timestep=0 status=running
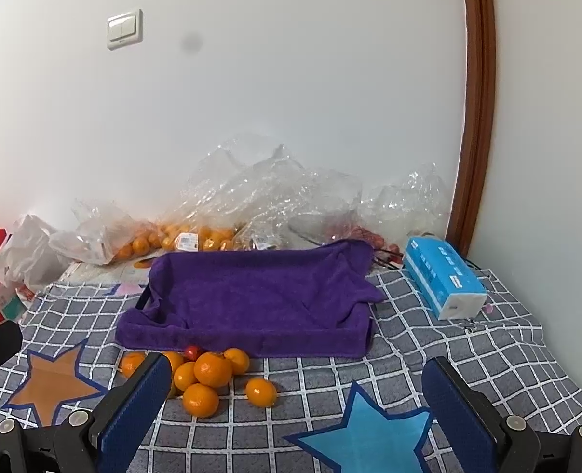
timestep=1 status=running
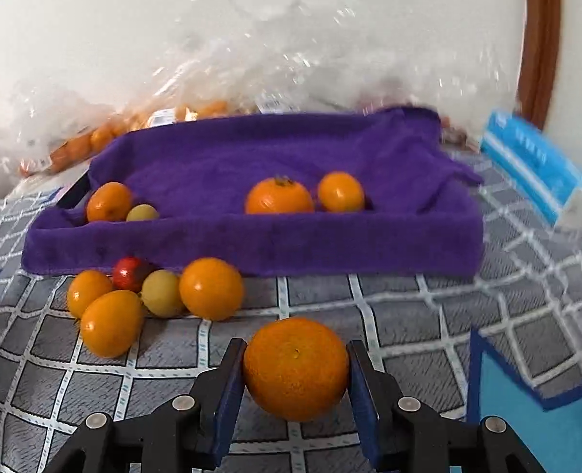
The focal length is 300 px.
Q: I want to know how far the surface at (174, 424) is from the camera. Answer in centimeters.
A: Somewhere near 6.1 cm.
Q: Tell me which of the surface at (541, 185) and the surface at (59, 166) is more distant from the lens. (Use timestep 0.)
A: The surface at (59, 166) is more distant.
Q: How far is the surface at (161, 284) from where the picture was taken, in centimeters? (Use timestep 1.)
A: It's roughly 14.5 cm from the lens.
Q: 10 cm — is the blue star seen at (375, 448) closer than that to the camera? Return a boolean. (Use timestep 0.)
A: false
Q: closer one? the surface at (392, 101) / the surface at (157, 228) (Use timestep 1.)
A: The surface at (157, 228).
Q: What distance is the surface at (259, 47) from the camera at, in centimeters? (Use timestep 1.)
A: Looks like 35.2 cm.
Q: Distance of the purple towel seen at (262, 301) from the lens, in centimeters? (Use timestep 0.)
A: 44.9 cm or so.
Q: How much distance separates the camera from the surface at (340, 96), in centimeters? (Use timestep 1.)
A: Roughly 34.0 cm.
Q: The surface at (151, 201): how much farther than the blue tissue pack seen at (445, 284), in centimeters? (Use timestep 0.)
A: My estimate is 25.4 cm.
